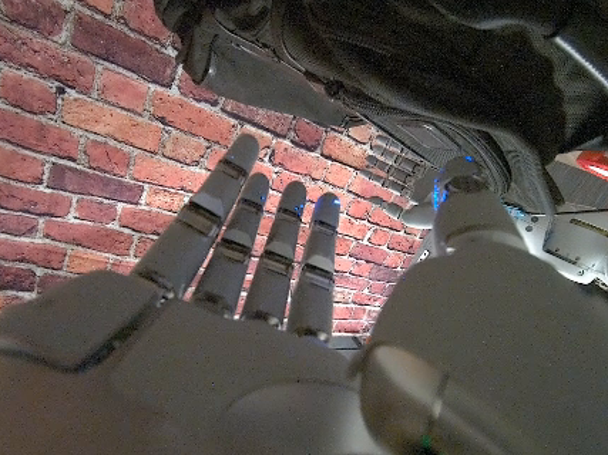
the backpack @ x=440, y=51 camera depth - 16.0 cm
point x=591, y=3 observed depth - 12.3 cm
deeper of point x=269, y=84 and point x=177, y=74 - Point x=177, y=74
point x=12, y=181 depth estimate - 64.4 cm
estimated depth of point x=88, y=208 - 72.7 cm
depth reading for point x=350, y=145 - 95.8 cm
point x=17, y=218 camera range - 67.7 cm
